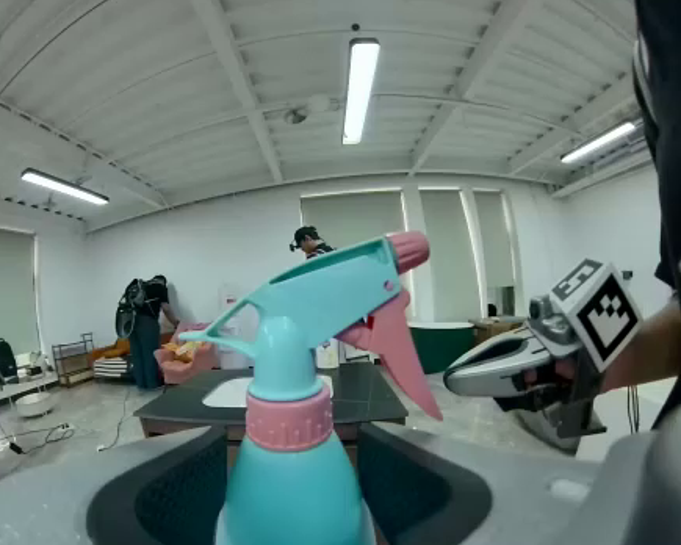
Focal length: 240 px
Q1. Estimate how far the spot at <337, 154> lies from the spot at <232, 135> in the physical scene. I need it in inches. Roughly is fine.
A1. 55 in

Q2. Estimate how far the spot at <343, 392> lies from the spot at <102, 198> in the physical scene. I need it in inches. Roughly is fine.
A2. 135 in

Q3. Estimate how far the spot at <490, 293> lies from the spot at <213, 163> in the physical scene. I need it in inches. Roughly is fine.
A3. 181 in

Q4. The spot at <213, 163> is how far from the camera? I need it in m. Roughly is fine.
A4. 2.76 m

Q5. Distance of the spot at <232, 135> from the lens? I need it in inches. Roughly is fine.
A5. 93 in

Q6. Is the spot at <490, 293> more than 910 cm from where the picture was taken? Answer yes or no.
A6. No

